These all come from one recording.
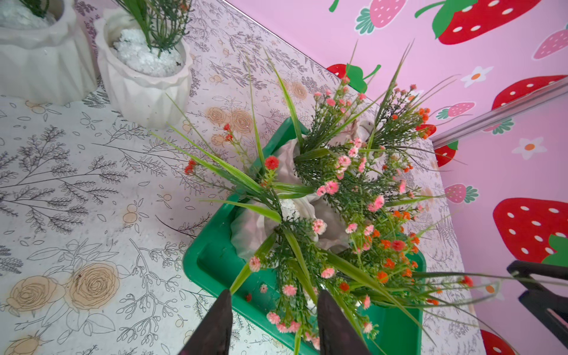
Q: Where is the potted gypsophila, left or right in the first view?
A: Left
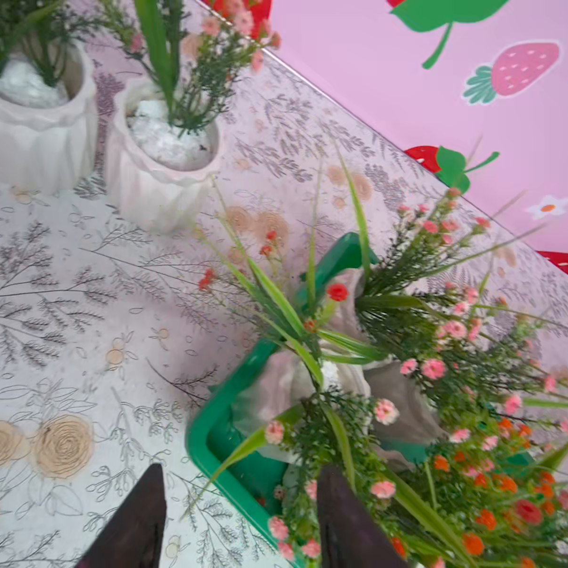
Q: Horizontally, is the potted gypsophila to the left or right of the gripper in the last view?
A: Left
